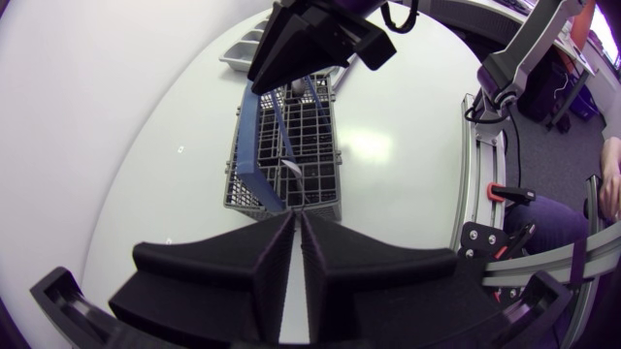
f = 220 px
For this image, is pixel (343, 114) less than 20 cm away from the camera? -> No
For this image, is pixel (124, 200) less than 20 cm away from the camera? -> No
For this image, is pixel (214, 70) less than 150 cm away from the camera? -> Yes
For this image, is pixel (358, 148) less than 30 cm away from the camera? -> No
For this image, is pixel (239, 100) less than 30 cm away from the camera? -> No
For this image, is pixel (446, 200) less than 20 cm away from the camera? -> No
